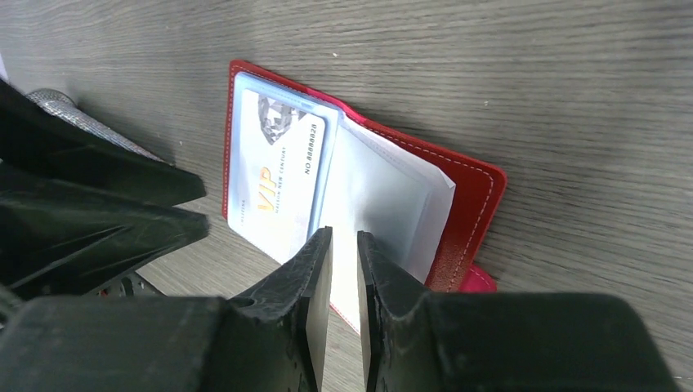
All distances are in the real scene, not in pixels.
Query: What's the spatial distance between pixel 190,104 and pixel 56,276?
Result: roughly 0.129 metres
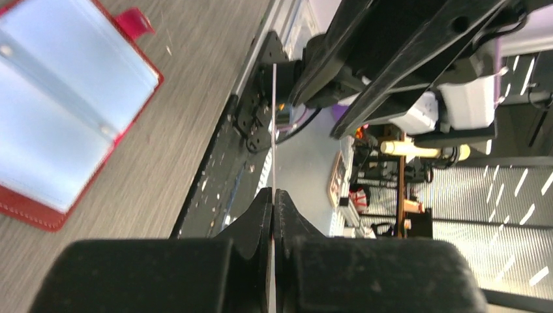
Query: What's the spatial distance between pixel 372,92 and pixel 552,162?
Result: roughly 4.787 metres
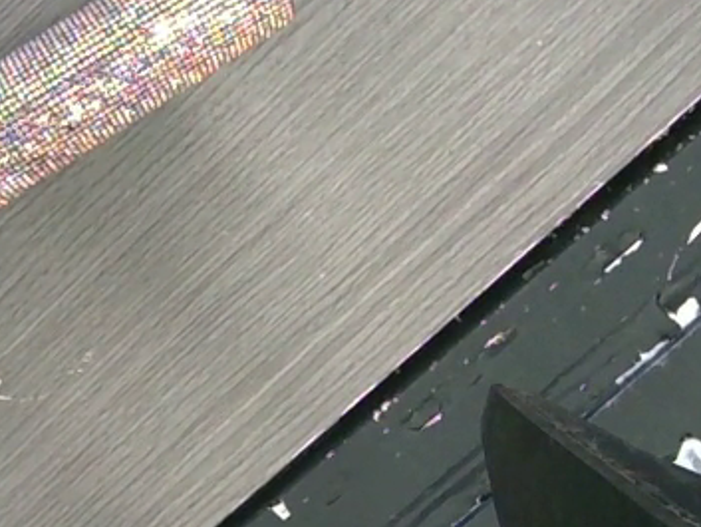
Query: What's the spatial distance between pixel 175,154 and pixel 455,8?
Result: roughly 0.113 metres
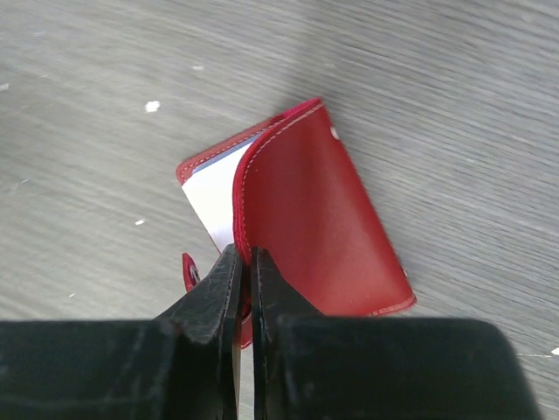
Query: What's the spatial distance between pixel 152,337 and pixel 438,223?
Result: roughly 0.164 metres
